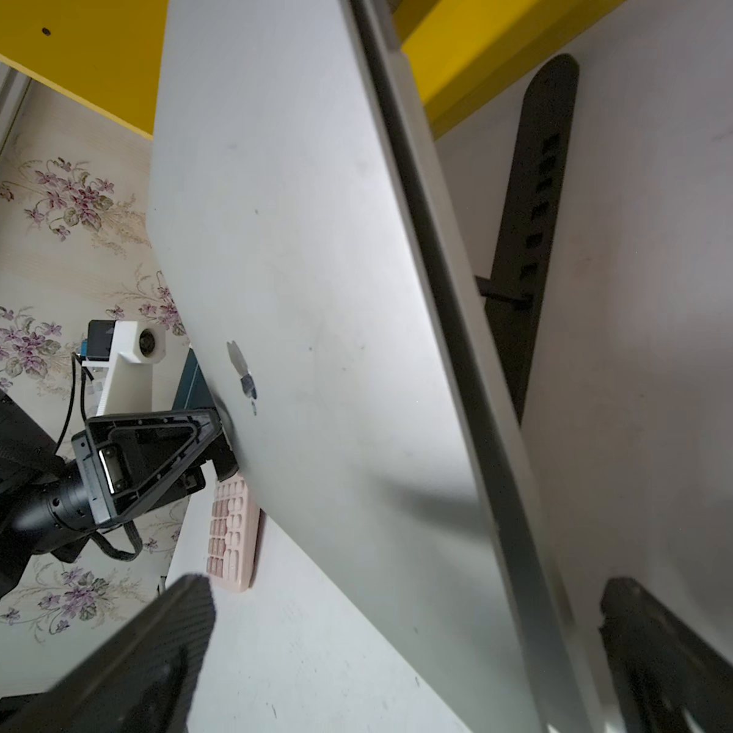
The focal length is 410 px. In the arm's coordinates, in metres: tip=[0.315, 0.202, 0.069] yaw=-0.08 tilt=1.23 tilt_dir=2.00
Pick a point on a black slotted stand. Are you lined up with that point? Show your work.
Black slotted stand: at (536, 191)
Spot straight below the gripper: (570, 602)
Gap right in the image ~ 0.021 m, ignoring height (the point only appears left of the landing spot because of the viewpoint)
Gap up in the image ~ 0.152 m
Image right, in the arm's axes = (cos(yaw), sin(yaw)) = (cos(-0.08), sin(-0.08)) = (0.997, -0.080)
Image up, in the arm's axes = (-sin(yaw), cos(yaw)) = (0.080, 0.997)
Move = gap right * image right + gap up * image up = 0.021 * (0.997, -0.080) + 0.152 * (0.080, 0.997) = (0.033, 0.150) m
New position = tip + move = (0.315, 0.202) + (0.033, 0.150) = (0.348, 0.352) m
Distance to move = sqrt(0.033**2 + 0.150**2) = 0.154 m
Lined up (within 0.02 m)? 0.154 >= 0.02, so no
